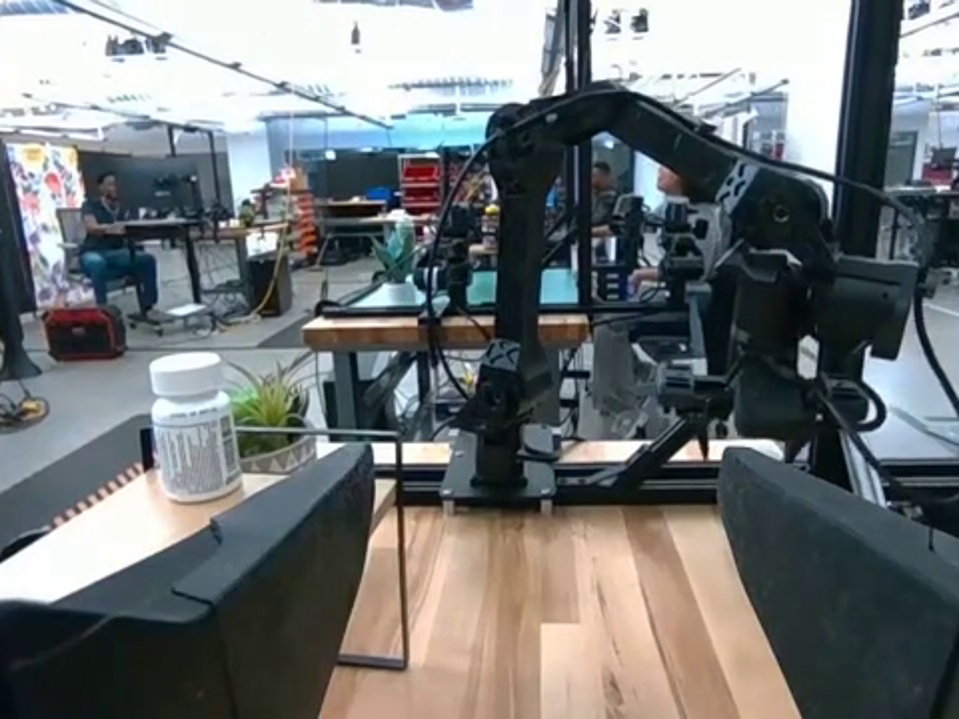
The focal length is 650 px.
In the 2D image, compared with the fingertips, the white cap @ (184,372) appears higher.
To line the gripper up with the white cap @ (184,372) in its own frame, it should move 21.6 cm left and 9.0 cm down.
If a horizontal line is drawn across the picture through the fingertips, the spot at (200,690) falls below it.
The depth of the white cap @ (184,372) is 41.5 cm.
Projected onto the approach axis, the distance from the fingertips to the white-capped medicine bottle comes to 28.1 cm.
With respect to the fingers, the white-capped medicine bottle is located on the left.
